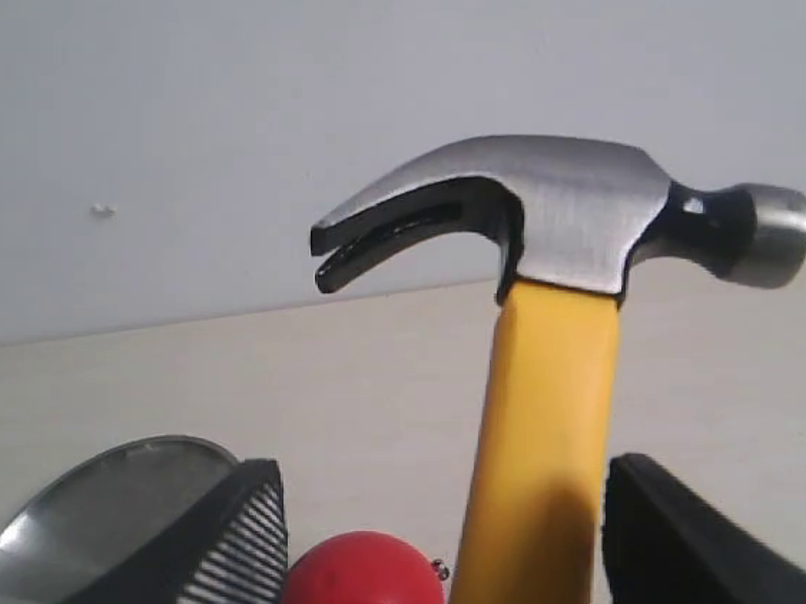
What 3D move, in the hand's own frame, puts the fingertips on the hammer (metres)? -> 0.024 m right; 0.046 m up; 0.027 m forward
